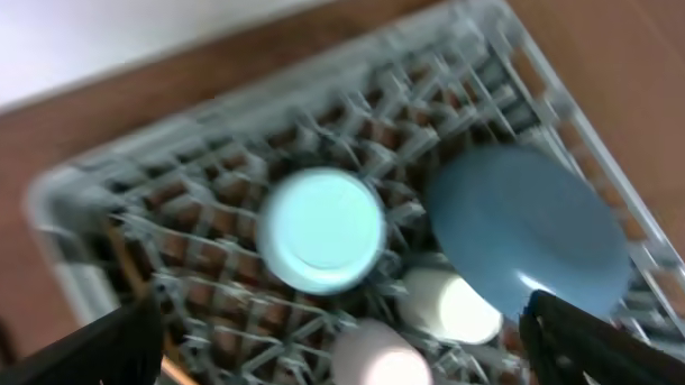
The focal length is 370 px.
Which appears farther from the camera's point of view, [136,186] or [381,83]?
[381,83]

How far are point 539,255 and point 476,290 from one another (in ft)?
0.187

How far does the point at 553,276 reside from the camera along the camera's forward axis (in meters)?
0.290

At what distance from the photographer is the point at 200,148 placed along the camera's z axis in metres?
0.362

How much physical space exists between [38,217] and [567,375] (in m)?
0.331

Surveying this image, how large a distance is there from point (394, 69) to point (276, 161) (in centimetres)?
18.3

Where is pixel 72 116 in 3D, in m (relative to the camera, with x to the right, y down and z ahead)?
(-0.286, -0.081, 0.378)

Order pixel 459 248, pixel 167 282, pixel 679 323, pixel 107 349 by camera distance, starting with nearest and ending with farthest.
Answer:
pixel 107 349 < pixel 459 248 < pixel 167 282 < pixel 679 323

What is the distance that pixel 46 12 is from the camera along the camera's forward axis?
11.64 inches

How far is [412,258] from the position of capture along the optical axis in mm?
390

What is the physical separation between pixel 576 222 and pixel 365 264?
195mm

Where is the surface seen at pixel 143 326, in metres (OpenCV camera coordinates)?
(-0.046, 0.031, 0.082)

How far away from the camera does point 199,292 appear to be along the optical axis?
362 millimetres

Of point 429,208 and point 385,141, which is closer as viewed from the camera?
point 429,208

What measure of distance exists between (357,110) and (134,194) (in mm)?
253

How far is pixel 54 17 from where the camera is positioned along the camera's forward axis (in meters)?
0.302

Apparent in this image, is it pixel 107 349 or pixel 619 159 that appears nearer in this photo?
pixel 107 349

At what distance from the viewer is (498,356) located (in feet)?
1.102

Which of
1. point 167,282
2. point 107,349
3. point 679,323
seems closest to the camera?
point 107,349

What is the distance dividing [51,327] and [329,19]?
1.488 feet

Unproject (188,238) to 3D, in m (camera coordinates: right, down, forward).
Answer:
(-0.156, 0.046, 0.364)

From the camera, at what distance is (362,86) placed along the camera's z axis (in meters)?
0.427

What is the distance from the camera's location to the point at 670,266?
0.381 metres
